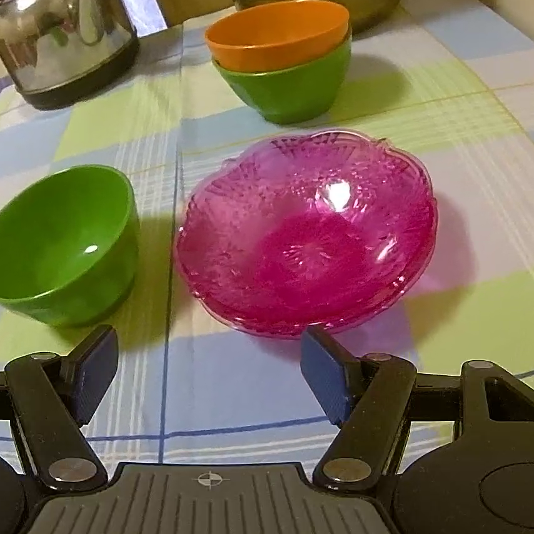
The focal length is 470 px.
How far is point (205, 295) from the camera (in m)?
0.30
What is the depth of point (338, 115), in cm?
45.6
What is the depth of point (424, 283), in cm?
29.5
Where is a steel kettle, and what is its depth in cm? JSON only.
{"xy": [62, 31], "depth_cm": 61.2}
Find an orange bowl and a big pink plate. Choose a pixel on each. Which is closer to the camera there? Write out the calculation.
Orange bowl: pixel (271, 49), depth ≈ 38.9 cm
Big pink plate: pixel (309, 229), depth ≈ 35.4 cm
Comparison: 35.4 < 38.9
Closer: big pink plate
